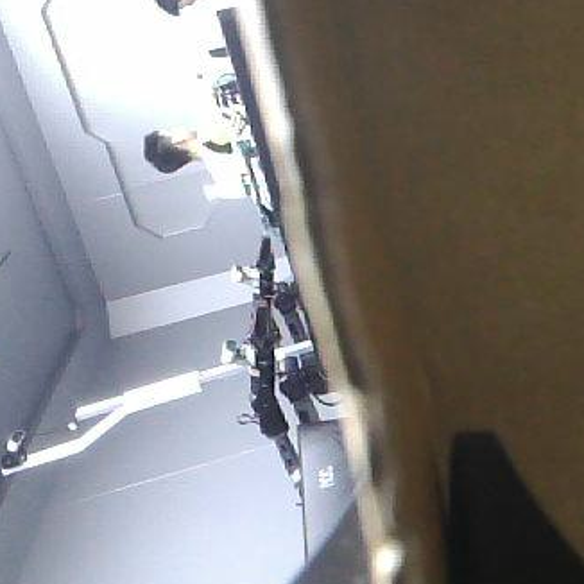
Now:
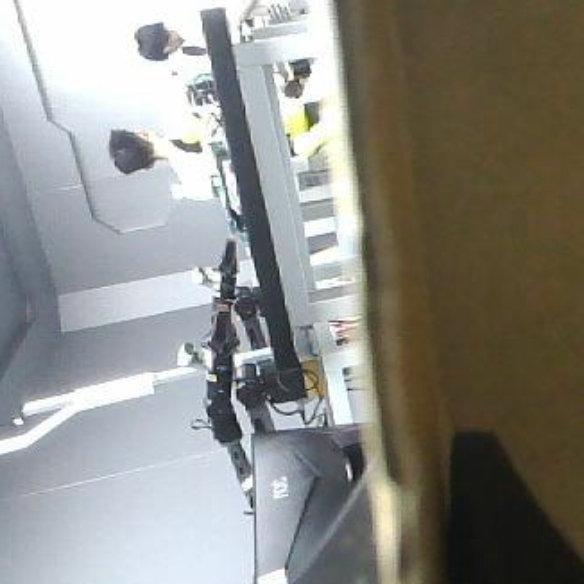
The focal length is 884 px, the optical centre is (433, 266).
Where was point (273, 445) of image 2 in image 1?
[318, 435]
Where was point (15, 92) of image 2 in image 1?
[50, 106]
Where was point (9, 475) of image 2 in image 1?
[68, 479]
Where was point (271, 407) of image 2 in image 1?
[315, 399]
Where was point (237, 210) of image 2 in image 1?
[268, 206]
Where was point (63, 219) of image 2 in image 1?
[105, 228]
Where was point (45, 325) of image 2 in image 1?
[95, 332]
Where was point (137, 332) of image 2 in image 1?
[183, 334]
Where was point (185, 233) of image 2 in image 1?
[223, 234]
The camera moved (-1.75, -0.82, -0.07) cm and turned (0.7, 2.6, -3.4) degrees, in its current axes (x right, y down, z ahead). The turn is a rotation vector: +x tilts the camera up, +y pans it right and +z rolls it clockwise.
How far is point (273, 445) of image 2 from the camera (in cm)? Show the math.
Same point in image 1: (318, 435)
Lens distortion: small
Without the rotation = (318, 435) rotated by (-0.7, -2.6, 3.4) degrees = (266, 439)
Disparity in x = 266 − 273 = -7 px, too small to triangulate
Estimated depth ≈ 191.8 cm
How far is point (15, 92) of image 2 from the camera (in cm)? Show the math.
Same point in image 1: (50, 106)
Lens distortion: small
Without the rotation = (50, 106) rotated by (-0.7, -2.6, 3.4) degrees = (12, 90)
Disparity in x = 12 − 15 = -3 px, too small to triangulate
Estimated depth ≈ 511.7 cm
